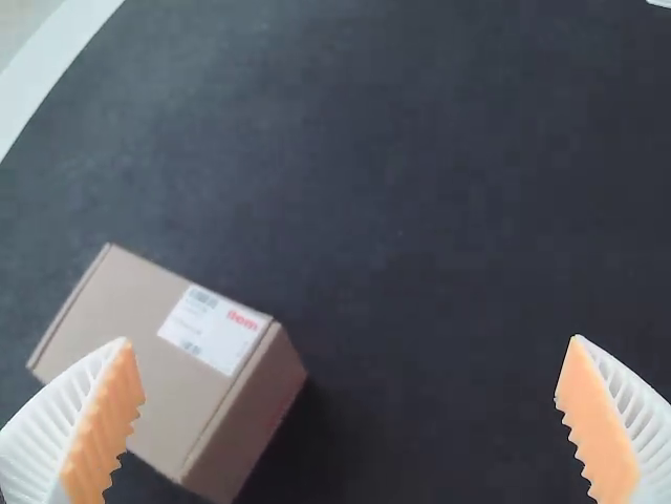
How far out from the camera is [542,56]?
619 mm

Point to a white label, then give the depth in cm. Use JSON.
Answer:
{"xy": [212, 316], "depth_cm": 38.0}

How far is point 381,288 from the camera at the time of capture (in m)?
0.479

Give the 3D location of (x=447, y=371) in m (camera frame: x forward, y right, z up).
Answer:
(0.428, 0.078, -0.081)

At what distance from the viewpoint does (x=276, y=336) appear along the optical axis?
0.368 m

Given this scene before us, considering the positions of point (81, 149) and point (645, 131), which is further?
point (81, 149)

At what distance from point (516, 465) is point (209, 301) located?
0.810 ft

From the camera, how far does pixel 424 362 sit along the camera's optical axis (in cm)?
43.5

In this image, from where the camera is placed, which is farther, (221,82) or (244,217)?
(221,82)

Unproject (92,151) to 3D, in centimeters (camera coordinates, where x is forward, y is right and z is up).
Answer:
(65.5, -31.7, 14.2)

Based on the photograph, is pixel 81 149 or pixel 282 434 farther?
pixel 81 149

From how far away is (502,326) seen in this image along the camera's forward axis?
17.35 inches

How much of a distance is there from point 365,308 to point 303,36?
41.8 centimetres

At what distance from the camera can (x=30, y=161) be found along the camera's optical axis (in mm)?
679

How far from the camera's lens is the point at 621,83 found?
0.576 m

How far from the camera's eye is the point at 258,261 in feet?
1.687

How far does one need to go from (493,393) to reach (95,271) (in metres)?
0.320

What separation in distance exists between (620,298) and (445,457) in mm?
198
